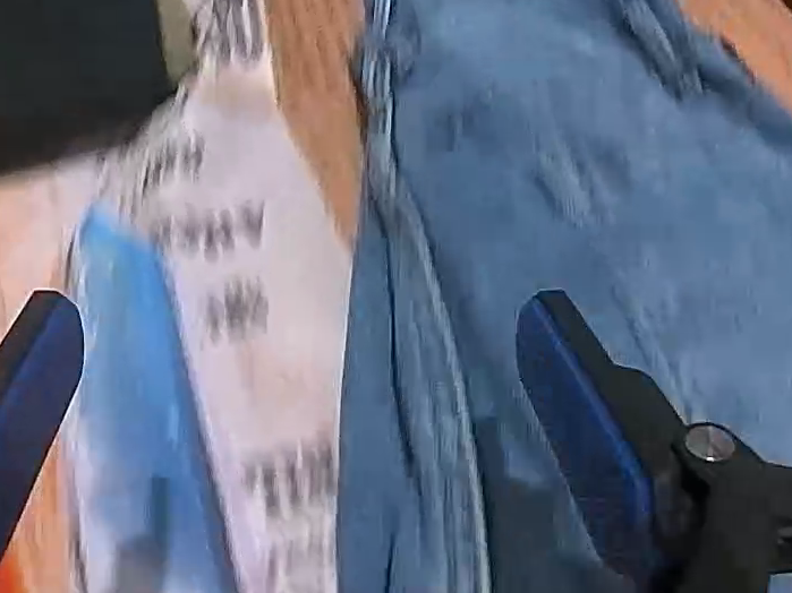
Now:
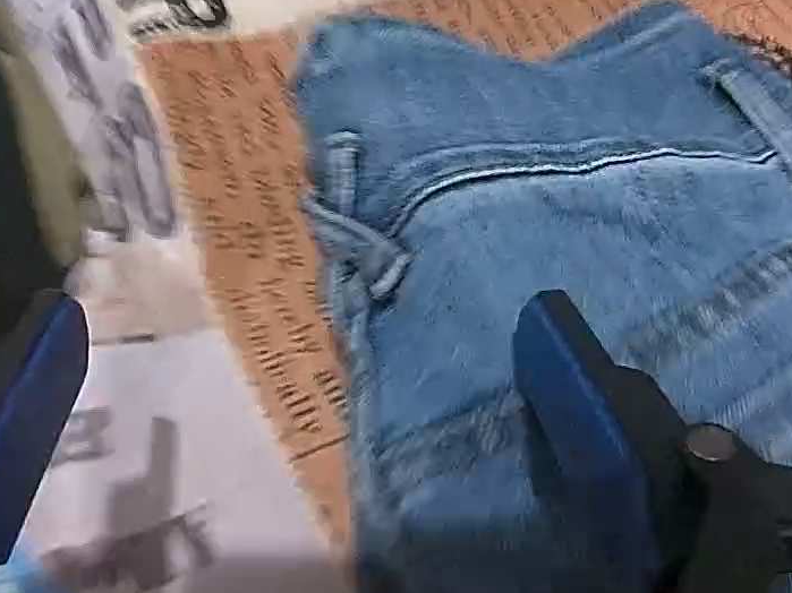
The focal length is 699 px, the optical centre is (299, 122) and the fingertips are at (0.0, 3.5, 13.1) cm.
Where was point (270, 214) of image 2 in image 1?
[324, 62]
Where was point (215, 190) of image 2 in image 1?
[289, 42]
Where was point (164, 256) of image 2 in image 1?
[250, 76]
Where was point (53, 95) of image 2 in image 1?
out of view
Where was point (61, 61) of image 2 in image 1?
out of view
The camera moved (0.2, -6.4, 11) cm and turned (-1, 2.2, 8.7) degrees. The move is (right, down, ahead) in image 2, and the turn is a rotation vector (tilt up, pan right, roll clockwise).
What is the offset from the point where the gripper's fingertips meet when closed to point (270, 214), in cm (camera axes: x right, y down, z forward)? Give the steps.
Match in image 1: (324, 62)
Lens distortion: small
Corrected for the turn = (324, 62) rotated by (1, -2.2, -8.7) degrees = (287, 49)
Parallax in y = 49 − 214 = -165 px
Pixels from centre = 49 − 122 = -73 px
Depth = (focal length × move down − pixels from centre × move ahead) / parallax = (699 × (-6.4) − (-73) × 11) / (-165) = (-4473.6 − (-803)) / (-165) = -3670.6 / (-165) = 22.2 cm
Right of the camera = (x − centre x) × depth / focal length = (270 − 299) × 22.2 / 699 = -0.9 cm
Down from the camera = (y − centre y) × depth / focal length = (214 − 122) × 22.2 / 699 = 2.9 cm
From the fingertips = (right, down, depth) − fingertips = (-0.9, 2.9, 22.2) − (0.0, 3.5, 13.1) = (-0.9, -0.6, 9.1) cm
Between the fingers? no
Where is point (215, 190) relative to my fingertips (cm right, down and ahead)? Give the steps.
Match in image 1: (289, 42)
Lens distortion: small
Corrected for the turn = (289, 42) rotated by (1, -2.2, -8.7) degrees = (249, 34)
Parallax in y = 34 − 190 = -156 px
Pixels from centre = 34 − 122 = -88 px
Depth = (focal length × move down − pixels from centre × move ahead) / parallax = (699 × (-6.4) − (-88) × 11) / (-156) = (-4473.6 − (-968)) / (-156) = -3505.6 / (-156) = 22.5 cm
Right of the camera = (x − centre x) × depth / focal length = (215 − 299) × 22.5 / 699 = -2.7 cm
Down from the camera = (y − centre y) × depth / focal length = (190 − 122) × 22.5 / 699 = 2.2 cm
From the fingertips = (right, down, depth) − fingertips = (-2.7, 2.2, 22.5) − (0.0, 3.5, 13.1) = (-2.7, -1.3, 9.4) cm
Between the fingers? no
